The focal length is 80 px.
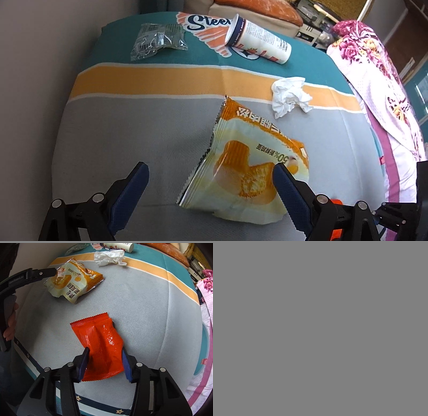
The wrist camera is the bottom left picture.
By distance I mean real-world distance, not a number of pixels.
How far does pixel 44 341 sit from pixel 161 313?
0.25m

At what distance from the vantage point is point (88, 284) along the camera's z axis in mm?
133

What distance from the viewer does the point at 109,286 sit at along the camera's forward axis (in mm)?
148

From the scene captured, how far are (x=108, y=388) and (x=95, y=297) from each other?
0.17 metres

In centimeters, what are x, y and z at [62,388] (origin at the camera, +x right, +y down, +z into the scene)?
(-3.2, 4.5, 4.3)

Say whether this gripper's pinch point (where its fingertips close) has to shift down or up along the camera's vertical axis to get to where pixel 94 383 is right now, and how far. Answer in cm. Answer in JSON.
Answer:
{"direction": "down", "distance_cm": 6.0}

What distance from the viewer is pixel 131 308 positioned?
5.33 inches

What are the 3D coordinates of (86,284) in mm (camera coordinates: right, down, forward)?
(-34, -81, 131)

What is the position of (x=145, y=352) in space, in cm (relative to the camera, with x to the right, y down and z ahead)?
(6.7, 4.0, 12.0)

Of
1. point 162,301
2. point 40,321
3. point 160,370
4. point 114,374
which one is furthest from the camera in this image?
point 40,321

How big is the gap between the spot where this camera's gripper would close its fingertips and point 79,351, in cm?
4.5

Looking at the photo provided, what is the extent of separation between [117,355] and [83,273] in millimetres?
156

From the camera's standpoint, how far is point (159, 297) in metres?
0.13

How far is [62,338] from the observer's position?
0.14 metres

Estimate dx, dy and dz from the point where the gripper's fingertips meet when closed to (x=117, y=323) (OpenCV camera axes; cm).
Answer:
(1.9, -4.5, 0.4)

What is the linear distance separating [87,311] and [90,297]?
0.03m

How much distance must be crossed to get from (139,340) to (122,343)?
0.03 m

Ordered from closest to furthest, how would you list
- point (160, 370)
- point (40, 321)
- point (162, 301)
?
point (160, 370)
point (162, 301)
point (40, 321)

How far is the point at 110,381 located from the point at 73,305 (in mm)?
156

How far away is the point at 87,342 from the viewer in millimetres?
110

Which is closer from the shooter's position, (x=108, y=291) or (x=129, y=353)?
(x=129, y=353)

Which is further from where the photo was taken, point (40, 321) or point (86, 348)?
point (40, 321)

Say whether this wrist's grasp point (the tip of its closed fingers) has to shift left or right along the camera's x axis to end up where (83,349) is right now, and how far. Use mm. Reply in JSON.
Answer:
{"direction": "left", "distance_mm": 37}

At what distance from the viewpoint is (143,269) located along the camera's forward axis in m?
0.15

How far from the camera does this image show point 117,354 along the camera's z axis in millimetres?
109

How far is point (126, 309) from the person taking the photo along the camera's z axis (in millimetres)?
136

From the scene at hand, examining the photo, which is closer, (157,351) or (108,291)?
(157,351)
